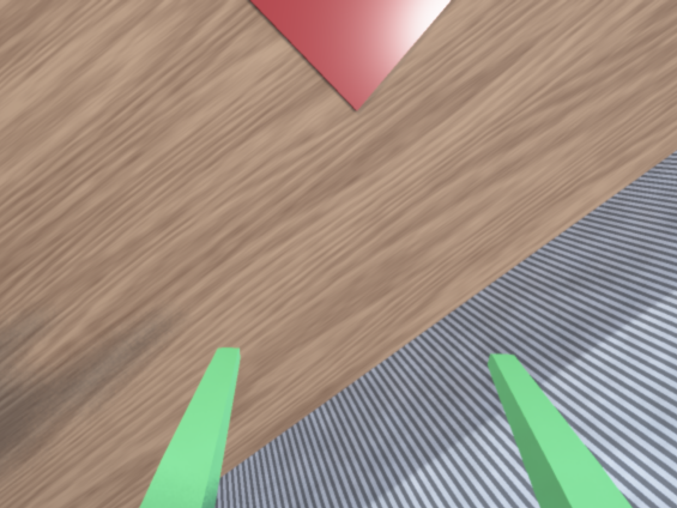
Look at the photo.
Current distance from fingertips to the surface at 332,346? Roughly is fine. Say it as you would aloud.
one hundred ninety-one millimetres
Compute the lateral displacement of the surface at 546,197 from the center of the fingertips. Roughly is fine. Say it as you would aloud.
one hundred forty-six millimetres to the right
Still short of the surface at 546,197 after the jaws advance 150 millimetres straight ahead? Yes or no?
yes
